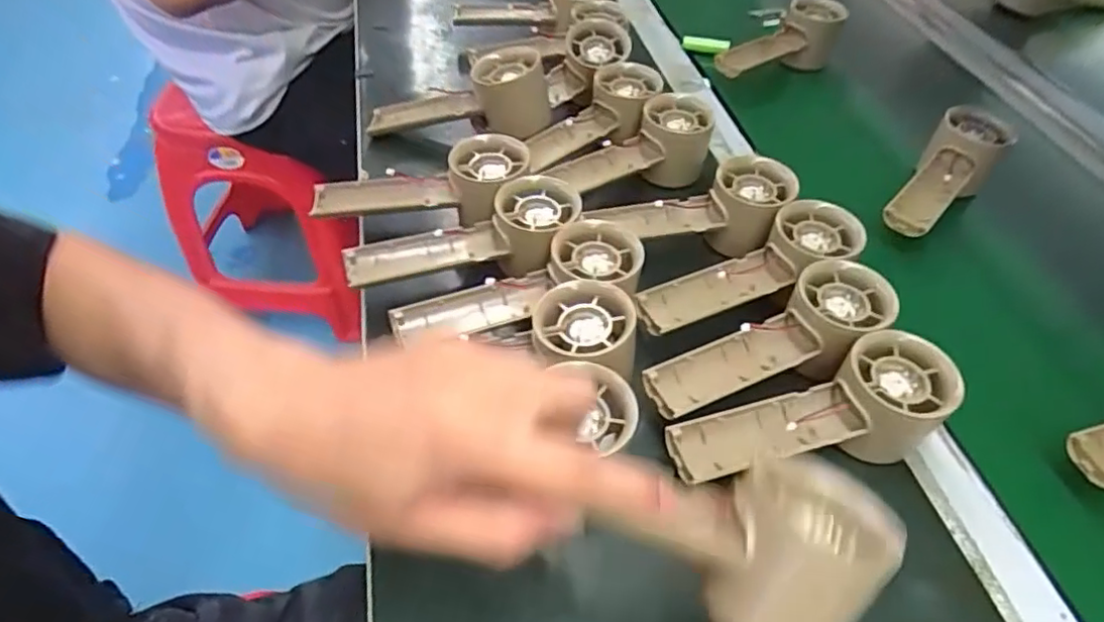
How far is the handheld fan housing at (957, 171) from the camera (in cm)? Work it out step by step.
Endpoints: (988, 111), (907, 237)
Real size: about 12.0 cm
Size in the image = sqrt((988 - 907)^2 + (237 - 111)^2) = 150 px
Focal length: about 630 px
Depth = focal length * real size / size in the image = 630 * 12.0 / 150 = 50.4 cm
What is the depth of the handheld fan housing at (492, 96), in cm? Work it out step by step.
Endpoints: (372, 111), (552, 113)
Real size: about 15.1 cm
Size in the image = sqrt((552 - 372)^2 + (113 - 111)^2) = 180 px
Depth = focal length * real size / size in the image = 630 * 15.1 / 180 = 52.9 cm
